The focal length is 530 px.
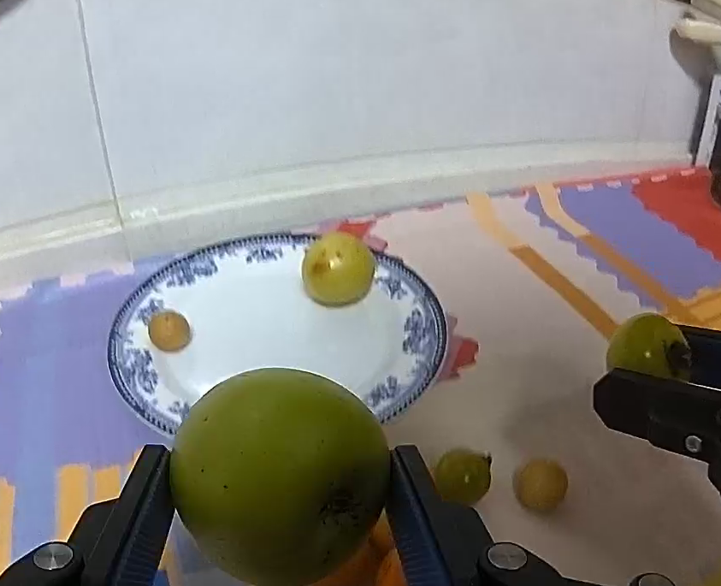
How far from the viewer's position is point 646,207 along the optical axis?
53.9 centimetres

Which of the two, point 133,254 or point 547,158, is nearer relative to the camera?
point 133,254

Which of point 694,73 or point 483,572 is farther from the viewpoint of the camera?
point 694,73

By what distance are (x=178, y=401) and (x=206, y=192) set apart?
0.636 feet

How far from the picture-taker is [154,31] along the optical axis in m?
0.321

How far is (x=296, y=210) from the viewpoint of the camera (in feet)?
1.419

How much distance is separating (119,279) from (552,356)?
324mm

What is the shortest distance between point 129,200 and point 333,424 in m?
0.346

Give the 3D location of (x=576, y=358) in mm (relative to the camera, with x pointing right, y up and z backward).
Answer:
(148, -42, -336)

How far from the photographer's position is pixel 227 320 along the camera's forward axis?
0.351 m

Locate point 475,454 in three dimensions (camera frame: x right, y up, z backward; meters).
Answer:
(0.057, -0.076, -0.240)

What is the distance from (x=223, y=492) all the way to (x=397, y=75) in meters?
0.398

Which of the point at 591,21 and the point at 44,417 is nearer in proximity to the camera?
the point at 44,417

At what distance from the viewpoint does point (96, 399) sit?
28.6 cm

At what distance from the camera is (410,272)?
384 mm

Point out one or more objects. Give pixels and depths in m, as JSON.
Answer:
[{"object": "small green fruit", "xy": [461, 477], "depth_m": 0.232}, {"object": "small yellow fruit", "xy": [170, 331], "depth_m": 0.314}, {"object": "blue-rimmed white plate", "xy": [396, 385], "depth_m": 0.295}, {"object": "yellow-green fruit", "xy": [336, 269], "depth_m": 0.343}, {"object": "large green apple", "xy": [280, 486], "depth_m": 0.092}]

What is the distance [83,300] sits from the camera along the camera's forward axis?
0.359 metres

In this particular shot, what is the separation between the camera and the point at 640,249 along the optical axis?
18.40 inches
